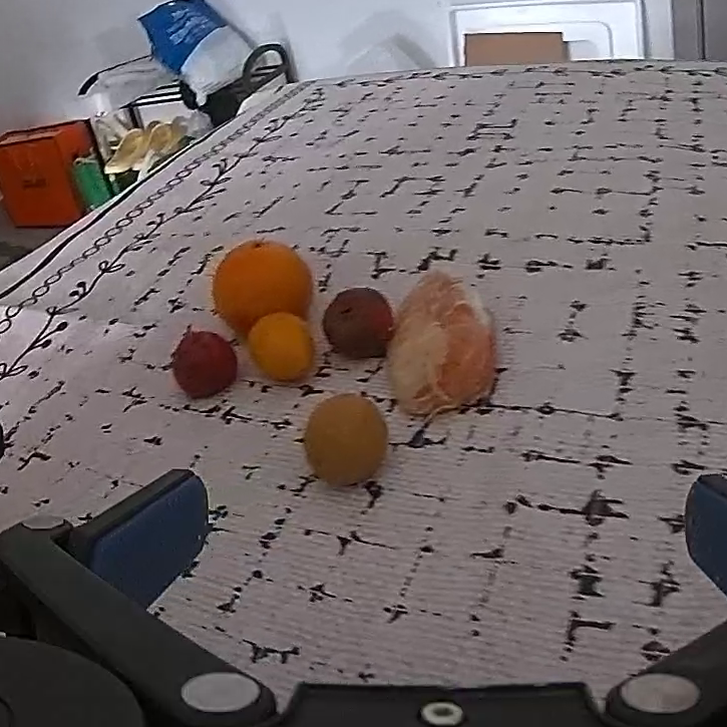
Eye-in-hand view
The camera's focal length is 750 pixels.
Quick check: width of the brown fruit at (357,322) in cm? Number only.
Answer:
2.7
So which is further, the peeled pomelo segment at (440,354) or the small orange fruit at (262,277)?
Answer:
small orange fruit
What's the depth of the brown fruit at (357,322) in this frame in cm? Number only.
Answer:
27.0
